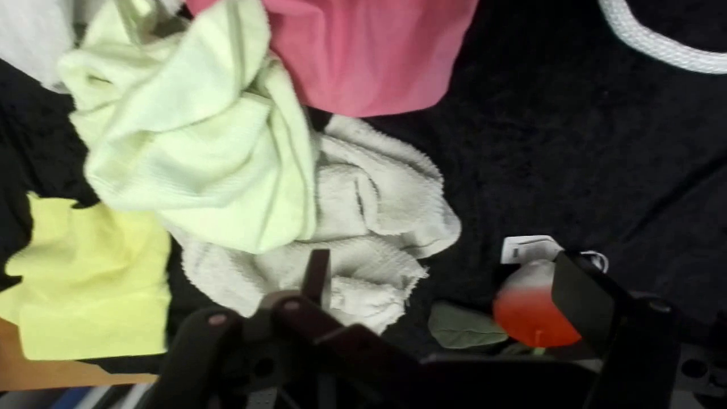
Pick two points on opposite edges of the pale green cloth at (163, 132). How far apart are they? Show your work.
True size ≈ 13.5 cm
Opposite edges: (89, 152), (295, 97)
Apparent size = √((295 − 89)² + (152 − 97)²) = 213 px
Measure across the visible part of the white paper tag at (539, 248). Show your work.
True size ≈ 5.4 cm
Opposite edges: (502, 251), (561, 247)
Apparent size = √((561 − 502)² + (251 − 247)²) = 59 px
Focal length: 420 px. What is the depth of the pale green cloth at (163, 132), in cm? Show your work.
Depth = focal length × true size / apparent size = 420 × 13.5 / 213 = 26.6 cm
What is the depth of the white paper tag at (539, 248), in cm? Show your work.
Depth = focal length × true size / apparent size = 420 × 5.4 / 59 = 38.4 cm
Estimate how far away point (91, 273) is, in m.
0.419
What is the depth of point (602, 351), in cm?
12.8
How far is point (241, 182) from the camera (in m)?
0.296
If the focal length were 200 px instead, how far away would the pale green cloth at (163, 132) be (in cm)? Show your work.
Depth = focal length × true size / apparent size = 200 × 13.5 / 213 = 12.7 cm
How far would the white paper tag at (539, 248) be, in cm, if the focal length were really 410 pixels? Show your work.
Depth = focal length × true size / apparent size = 410 × 5.4 / 59 = 37.5 cm
